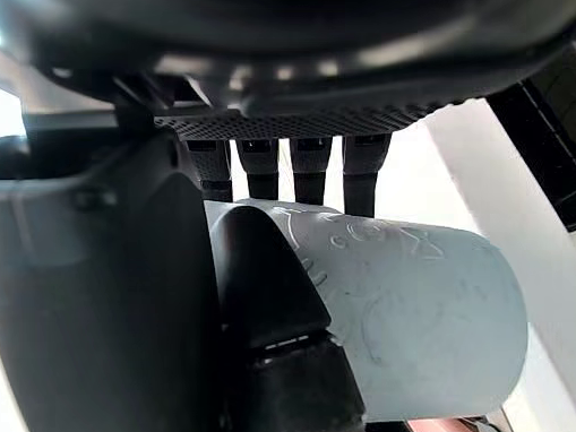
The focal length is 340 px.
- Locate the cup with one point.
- [420, 321]
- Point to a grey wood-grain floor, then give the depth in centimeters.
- I can't tell, because I don't see any grey wood-grain floor.
